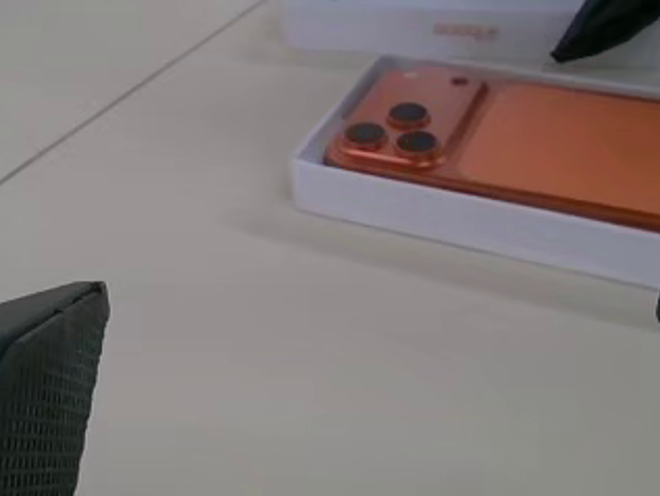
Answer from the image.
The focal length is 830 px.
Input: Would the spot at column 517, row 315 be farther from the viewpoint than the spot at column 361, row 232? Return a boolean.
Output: False
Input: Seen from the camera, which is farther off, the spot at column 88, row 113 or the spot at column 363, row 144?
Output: The spot at column 88, row 113.
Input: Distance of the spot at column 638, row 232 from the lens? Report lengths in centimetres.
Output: Roughly 24 cm.
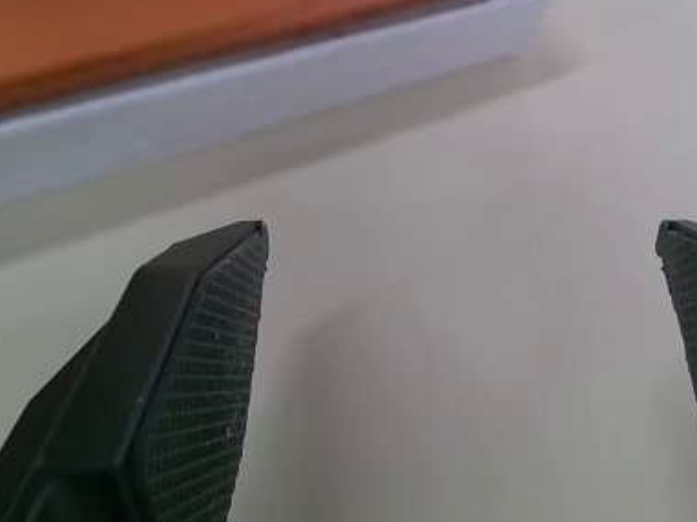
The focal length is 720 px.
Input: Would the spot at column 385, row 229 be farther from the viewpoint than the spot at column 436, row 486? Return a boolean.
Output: True
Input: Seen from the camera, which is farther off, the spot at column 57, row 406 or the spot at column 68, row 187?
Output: The spot at column 68, row 187.
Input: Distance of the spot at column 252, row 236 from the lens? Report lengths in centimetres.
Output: Roughly 10 cm.
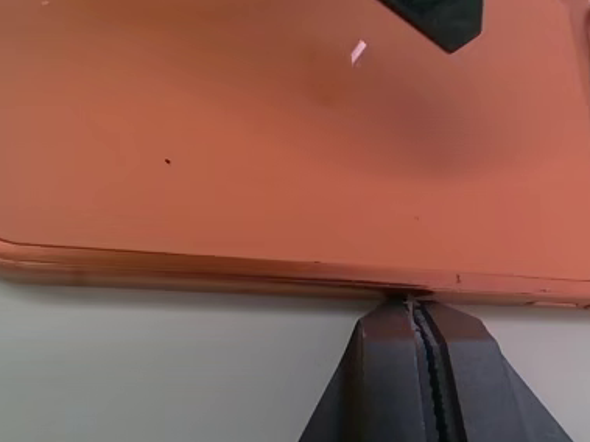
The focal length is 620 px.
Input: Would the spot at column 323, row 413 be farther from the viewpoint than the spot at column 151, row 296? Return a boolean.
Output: False
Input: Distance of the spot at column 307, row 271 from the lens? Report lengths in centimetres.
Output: Roughly 9 cm.
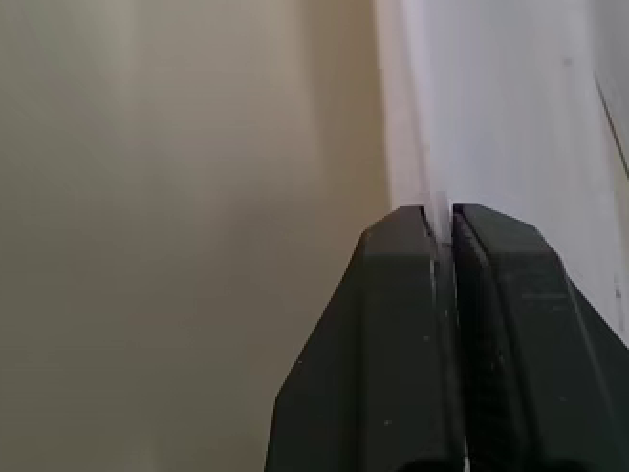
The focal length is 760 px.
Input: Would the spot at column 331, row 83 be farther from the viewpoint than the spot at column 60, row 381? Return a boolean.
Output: True
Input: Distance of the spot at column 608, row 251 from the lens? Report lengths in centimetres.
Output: Roughly 18 cm.
